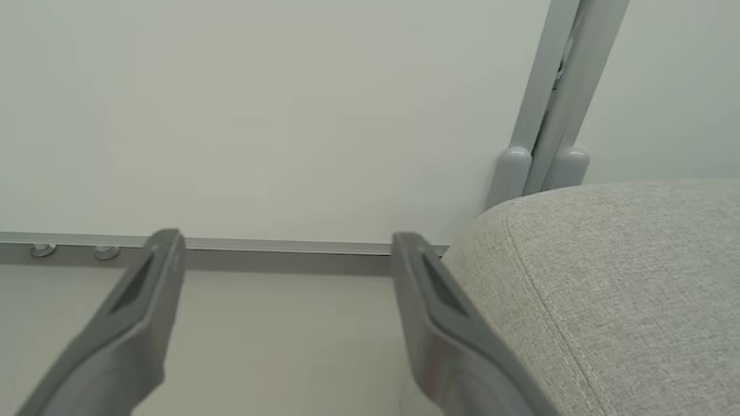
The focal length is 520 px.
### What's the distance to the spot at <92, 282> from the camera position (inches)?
~27.8 in

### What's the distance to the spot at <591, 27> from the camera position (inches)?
~23.7 in

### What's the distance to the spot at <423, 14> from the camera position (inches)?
~22.3 in

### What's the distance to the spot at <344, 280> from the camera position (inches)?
~30.7 in

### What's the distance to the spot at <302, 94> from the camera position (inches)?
~23.5 in

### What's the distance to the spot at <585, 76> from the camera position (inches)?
~24.8 in

